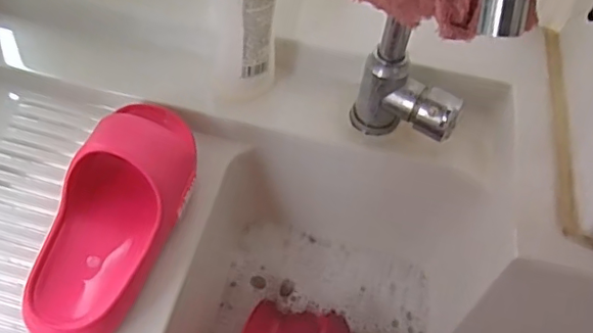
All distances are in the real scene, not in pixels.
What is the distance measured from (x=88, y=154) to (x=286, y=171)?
0.246 metres

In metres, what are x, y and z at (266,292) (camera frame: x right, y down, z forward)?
(-0.035, 0.135, 0.624)

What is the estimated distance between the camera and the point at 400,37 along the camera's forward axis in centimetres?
51.0

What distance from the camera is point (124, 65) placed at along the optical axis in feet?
2.658

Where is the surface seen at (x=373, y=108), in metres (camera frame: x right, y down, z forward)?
(0.072, -0.056, 0.566)

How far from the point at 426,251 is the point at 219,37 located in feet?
1.058

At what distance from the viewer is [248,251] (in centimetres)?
63.9

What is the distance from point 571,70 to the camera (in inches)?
23.35

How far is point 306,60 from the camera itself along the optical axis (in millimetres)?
621

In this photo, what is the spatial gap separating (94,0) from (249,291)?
43.2cm

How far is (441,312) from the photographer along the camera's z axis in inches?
24.75

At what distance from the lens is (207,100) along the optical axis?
0.628 meters

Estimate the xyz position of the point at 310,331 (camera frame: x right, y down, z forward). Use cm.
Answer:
(1.1, 16.2, 57.6)

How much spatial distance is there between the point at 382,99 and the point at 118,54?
1.397 feet

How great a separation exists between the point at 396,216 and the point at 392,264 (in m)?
0.054

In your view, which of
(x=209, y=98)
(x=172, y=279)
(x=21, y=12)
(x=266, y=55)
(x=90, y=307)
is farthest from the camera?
(x=21, y=12)

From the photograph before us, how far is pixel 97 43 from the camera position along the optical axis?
2.568 feet

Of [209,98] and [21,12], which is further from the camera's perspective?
[21,12]

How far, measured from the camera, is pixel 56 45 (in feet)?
2.550

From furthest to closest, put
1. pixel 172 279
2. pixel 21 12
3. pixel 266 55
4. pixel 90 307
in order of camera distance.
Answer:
pixel 21 12, pixel 266 55, pixel 172 279, pixel 90 307

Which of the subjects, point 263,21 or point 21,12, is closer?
point 263,21

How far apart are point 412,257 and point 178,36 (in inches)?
16.08

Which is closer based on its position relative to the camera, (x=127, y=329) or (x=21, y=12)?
(x=127, y=329)
